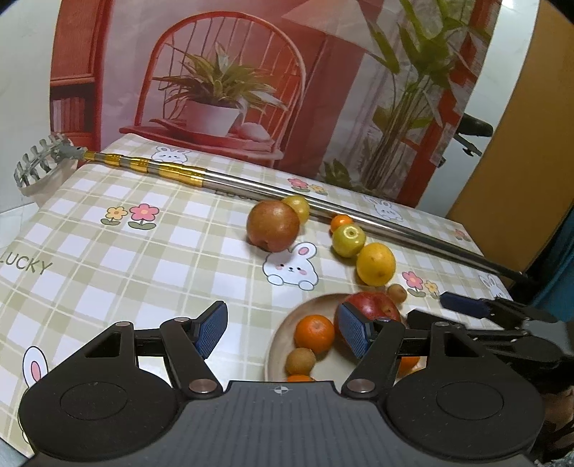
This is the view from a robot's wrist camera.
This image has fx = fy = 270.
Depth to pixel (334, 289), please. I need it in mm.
327
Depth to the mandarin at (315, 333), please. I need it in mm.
229
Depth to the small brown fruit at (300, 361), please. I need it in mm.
209
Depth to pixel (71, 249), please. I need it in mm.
241
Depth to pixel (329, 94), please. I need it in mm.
608
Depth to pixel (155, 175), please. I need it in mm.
396
